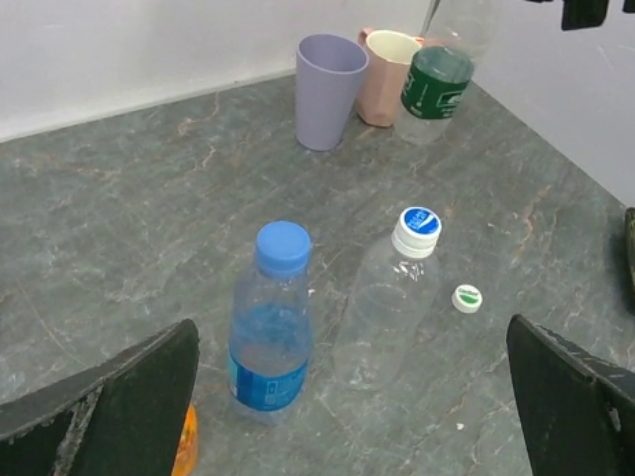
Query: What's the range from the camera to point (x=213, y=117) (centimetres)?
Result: 74.2 cm
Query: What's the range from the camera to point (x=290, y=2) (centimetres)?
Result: 79.2 cm
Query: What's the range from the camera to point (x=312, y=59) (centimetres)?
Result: 68.7 cm
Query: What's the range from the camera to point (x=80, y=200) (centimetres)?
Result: 61.0 cm
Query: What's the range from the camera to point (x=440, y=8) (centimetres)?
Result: 52.2 cm
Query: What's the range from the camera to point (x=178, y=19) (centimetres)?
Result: 71.2 cm
